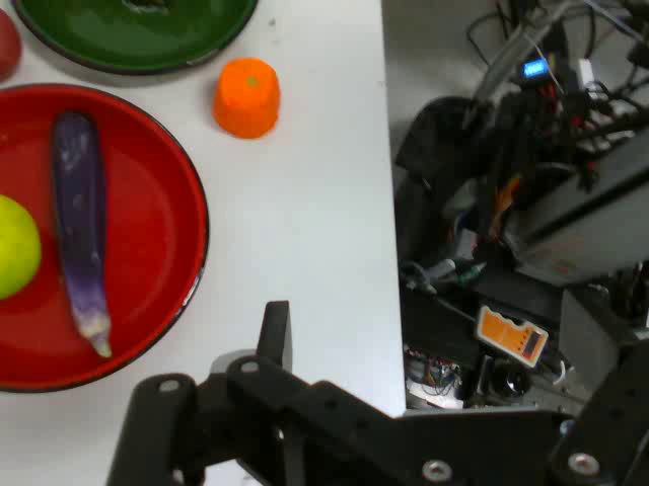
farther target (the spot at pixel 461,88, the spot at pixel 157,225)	the spot at pixel 461,88
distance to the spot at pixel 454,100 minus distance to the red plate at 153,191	506 mm
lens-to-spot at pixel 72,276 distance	463 mm
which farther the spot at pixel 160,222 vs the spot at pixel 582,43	the spot at pixel 582,43
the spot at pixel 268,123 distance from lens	538 mm
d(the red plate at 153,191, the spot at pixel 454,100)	651 mm
